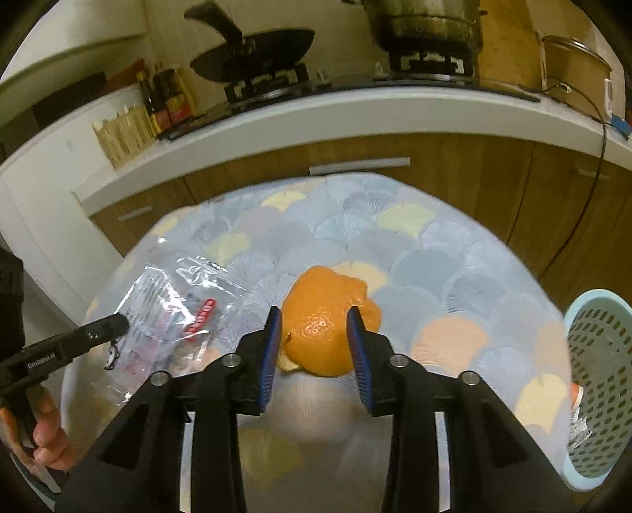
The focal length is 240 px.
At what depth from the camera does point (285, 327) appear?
0.145 metres

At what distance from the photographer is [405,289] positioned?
7.03 inches

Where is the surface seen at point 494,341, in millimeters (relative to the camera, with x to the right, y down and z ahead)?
(126, 59, 130)

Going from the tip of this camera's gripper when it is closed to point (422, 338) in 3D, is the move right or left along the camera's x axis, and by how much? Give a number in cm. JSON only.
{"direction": "right", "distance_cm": 7.3}

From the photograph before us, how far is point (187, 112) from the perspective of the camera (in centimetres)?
68.9

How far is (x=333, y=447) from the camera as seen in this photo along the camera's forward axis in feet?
0.372

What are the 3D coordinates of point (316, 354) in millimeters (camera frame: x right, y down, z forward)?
(0, 59, 139)

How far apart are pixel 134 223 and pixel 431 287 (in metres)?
0.594

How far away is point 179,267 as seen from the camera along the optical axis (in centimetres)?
25.6

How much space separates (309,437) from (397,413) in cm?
9.5

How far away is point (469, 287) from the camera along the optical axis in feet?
0.536

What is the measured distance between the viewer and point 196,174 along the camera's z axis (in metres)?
0.355

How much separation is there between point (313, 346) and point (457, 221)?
0.182 meters

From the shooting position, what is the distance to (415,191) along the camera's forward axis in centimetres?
25.7

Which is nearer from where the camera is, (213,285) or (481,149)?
(213,285)

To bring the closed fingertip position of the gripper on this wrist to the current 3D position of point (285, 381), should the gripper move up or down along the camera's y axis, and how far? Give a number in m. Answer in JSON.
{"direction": "down", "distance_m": 0.049}

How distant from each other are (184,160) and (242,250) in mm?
212

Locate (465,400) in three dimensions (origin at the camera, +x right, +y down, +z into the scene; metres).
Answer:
(0.046, 0.044, 0.055)

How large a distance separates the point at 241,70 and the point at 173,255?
0.410 metres

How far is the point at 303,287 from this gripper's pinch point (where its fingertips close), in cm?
4.2

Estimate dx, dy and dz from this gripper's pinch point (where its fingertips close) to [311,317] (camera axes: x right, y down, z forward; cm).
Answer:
(-0.4, 0.1, 1.9)

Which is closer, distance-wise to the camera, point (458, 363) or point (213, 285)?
point (458, 363)

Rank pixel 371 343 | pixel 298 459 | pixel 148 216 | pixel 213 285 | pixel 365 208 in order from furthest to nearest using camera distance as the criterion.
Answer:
pixel 148 216
pixel 365 208
pixel 213 285
pixel 298 459
pixel 371 343

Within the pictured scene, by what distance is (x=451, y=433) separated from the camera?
53 mm

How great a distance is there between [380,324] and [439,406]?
9.4cm

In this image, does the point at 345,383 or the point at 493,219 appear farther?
the point at 493,219

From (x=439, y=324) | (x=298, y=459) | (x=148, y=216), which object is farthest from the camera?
(x=148, y=216)
